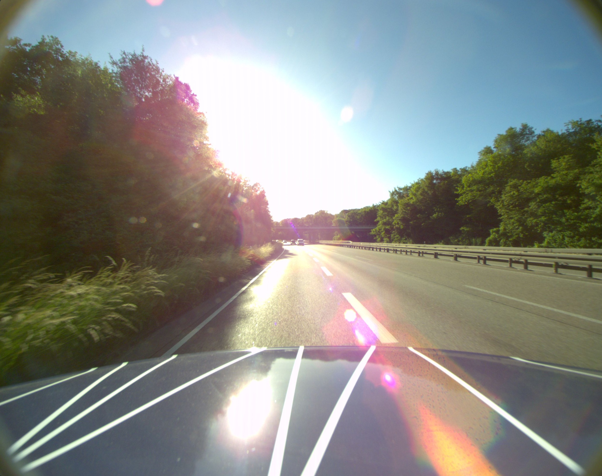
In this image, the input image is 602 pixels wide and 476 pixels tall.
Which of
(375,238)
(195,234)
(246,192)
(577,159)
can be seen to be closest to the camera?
(195,234)

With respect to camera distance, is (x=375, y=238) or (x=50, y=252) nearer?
(x=50, y=252)

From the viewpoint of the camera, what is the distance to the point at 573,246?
66.2 feet

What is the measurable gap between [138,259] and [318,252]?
61.8ft

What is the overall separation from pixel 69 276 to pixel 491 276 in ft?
47.4

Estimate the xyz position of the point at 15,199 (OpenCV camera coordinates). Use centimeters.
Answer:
(-771, -109, 569)

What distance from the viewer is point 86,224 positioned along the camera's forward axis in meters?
7.00

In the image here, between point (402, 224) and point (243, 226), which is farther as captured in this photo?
point (402, 224)

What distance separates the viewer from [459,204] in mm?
38049

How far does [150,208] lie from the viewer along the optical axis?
10.4 m

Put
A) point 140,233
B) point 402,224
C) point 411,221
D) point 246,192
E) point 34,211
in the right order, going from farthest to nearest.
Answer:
1. point 402,224
2. point 411,221
3. point 246,192
4. point 140,233
5. point 34,211

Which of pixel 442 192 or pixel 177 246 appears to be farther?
pixel 442 192

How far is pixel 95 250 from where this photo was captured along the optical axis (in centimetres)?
721

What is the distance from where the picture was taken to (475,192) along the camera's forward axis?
3151 cm

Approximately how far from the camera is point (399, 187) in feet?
189

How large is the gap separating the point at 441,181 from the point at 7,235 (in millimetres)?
52116

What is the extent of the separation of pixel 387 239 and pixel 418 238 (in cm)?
1282

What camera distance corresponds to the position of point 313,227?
261 feet

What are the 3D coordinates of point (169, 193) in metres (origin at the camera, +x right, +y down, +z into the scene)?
(-6.91, -2.47, 11.03)

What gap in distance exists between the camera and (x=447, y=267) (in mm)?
10853

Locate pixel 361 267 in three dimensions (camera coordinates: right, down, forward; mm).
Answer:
(3365, 1511, 11917)

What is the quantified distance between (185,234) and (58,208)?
21.5 ft

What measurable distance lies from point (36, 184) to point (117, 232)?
2.33 meters
